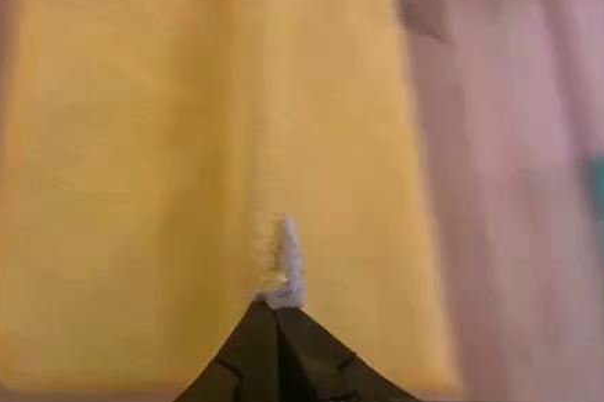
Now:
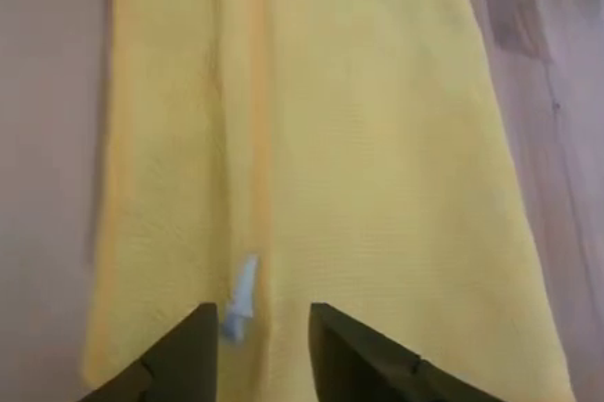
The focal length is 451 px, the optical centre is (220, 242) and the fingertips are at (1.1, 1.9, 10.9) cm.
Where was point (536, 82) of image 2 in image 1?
[438, 62]
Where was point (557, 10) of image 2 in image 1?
[463, 3]
